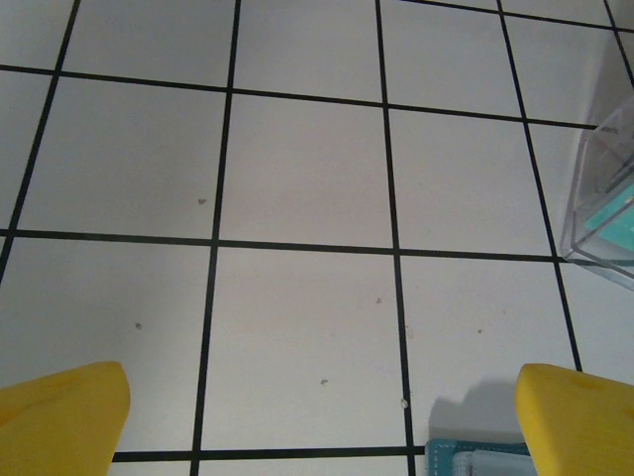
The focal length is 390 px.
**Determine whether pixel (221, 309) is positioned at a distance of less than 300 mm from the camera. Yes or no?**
Yes.

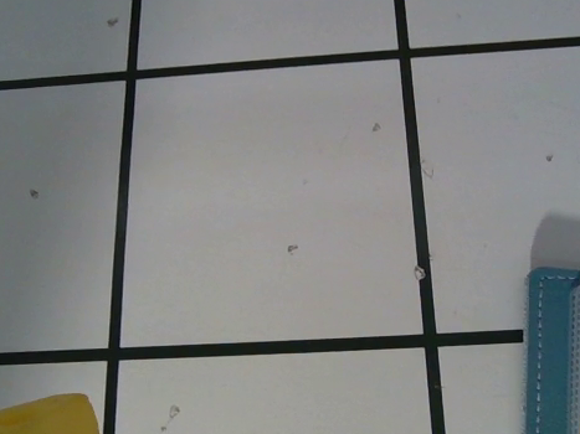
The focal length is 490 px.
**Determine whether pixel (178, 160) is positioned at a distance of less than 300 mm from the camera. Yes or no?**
Yes.

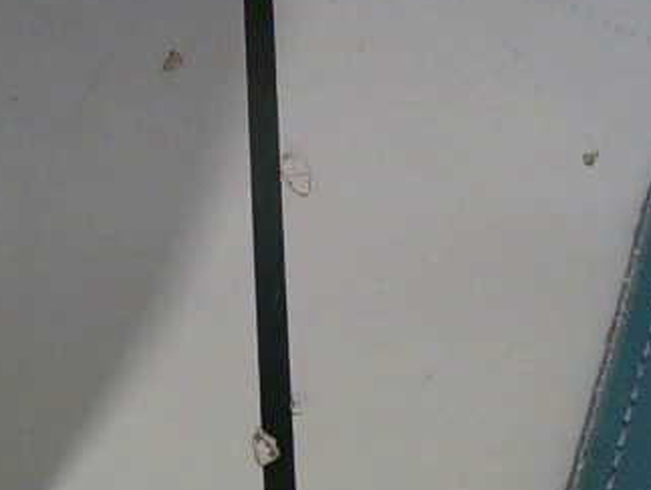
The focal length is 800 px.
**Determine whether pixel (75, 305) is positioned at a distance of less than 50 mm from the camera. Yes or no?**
No.

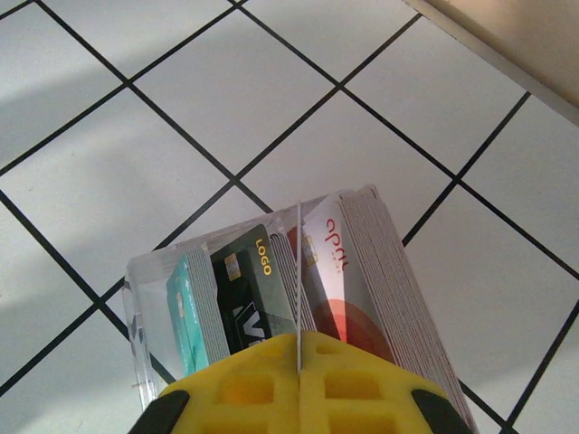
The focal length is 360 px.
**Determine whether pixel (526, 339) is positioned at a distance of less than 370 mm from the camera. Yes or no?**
Yes.

